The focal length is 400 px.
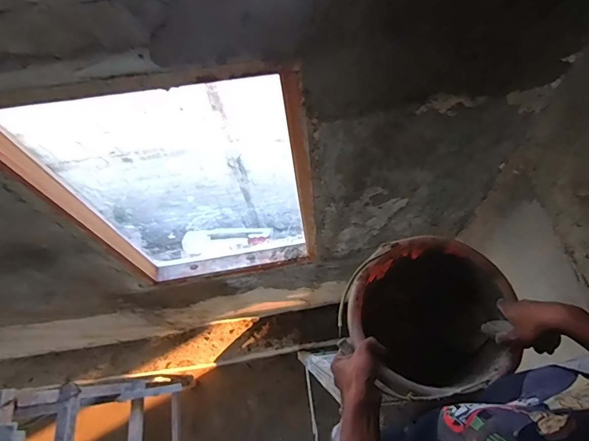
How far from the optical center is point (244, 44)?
81.0 centimetres

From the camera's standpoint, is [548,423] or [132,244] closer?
[548,423]

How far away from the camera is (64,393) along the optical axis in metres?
1.416

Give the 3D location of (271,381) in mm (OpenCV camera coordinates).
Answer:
(-130, 978, 2471)

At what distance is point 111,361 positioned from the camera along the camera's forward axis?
246.4 centimetres

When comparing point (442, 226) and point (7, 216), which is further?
point (442, 226)

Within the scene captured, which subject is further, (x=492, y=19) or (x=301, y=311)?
(x=301, y=311)

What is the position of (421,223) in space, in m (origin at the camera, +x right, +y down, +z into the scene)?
(0.527, 0.012, 1.614)

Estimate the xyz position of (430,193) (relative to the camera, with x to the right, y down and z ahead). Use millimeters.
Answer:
(508, -102, 1450)

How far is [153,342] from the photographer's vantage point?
100.78 inches

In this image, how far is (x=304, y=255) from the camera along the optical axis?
1825 mm

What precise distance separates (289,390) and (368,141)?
5.973 ft

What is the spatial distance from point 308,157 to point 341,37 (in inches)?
14.75

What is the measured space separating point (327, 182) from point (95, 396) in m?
1.230

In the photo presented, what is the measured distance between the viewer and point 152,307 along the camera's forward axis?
2185 mm

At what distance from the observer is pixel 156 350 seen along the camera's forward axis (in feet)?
8.327

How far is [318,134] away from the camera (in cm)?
104.3

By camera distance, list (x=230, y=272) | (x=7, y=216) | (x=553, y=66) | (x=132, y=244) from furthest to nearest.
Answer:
(x=230, y=272) → (x=132, y=244) → (x=7, y=216) → (x=553, y=66)

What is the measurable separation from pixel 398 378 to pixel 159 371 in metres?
2.199

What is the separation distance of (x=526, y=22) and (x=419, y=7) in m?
0.206

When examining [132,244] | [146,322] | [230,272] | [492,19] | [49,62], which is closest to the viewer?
[492,19]

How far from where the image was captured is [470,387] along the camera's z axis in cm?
58.1

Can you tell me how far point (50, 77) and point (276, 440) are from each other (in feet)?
7.355
